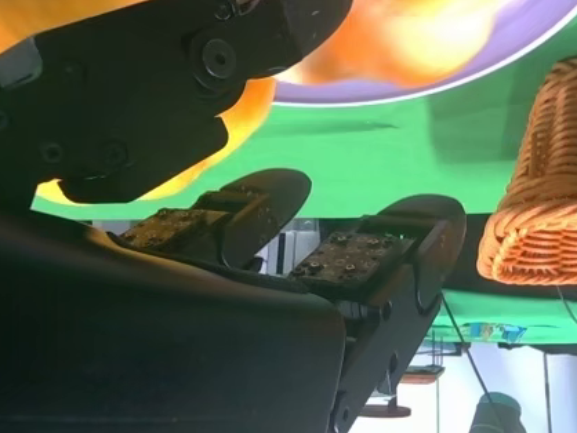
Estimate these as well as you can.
depth reading for the spot at 536,14 (inches) ... 7
depth at the spot at 326,94 (inches) ... 9
more remote of the spot at 336,214 and the spot at 367,168 ... spot at 336,214
real distance the spot at 470,152 to the spot at 536,14 (inches) ... 7
estimated depth of the spot at 522,116 (inches) ... 11
the spot at 470,152 depth from viewpoint (inches) ... 14
3D dist the spot at 326,94 to the spot at 367,168 (inches) ... 7
depth at the spot at 490,134 (inches) ... 12
